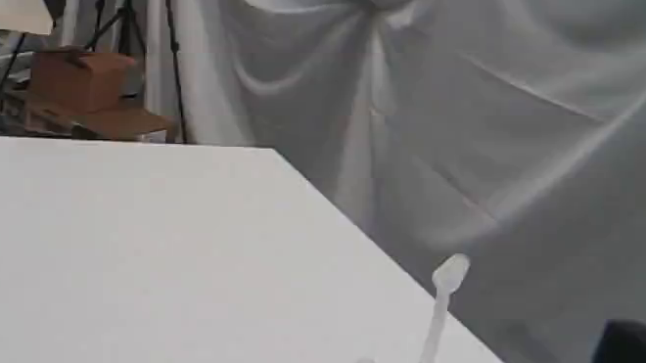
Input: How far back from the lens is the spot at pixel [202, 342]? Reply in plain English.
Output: I'd say 0.643 m.
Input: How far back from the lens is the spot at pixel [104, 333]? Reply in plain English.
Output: I'd say 0.616 m.
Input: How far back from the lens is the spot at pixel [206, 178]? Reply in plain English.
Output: I'd say 0.956 m.
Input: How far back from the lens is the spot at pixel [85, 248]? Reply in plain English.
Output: I'd say 0.726 m.
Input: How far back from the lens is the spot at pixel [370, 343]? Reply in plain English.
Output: I'd say 0.721 m.
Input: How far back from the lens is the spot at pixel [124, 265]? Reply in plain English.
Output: I'd say 0.717 m.
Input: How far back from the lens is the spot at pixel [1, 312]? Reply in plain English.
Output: Approximately 0.600 m.
